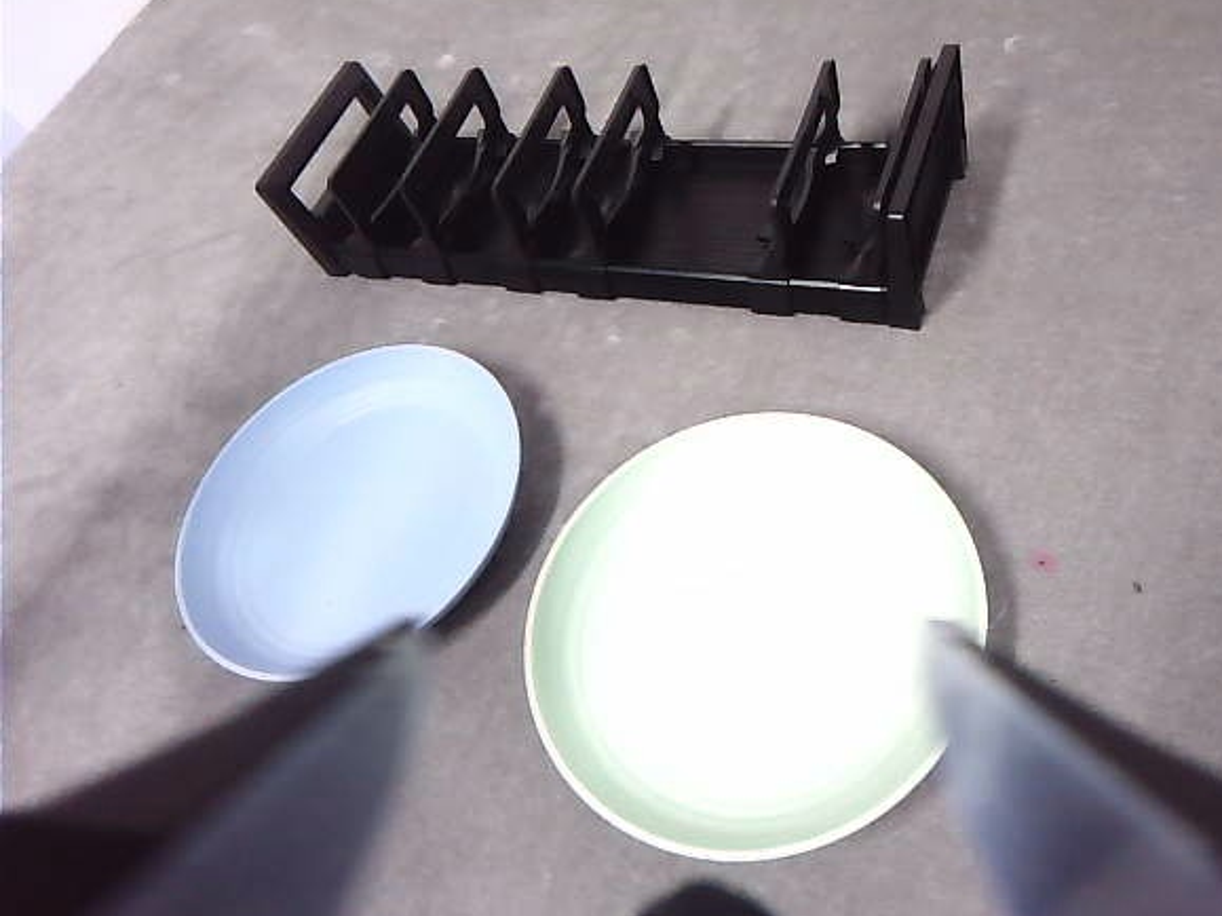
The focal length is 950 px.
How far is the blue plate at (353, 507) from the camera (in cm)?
49.9
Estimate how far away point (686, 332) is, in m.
0.53
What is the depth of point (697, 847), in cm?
36.4
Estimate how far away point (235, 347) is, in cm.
63.5
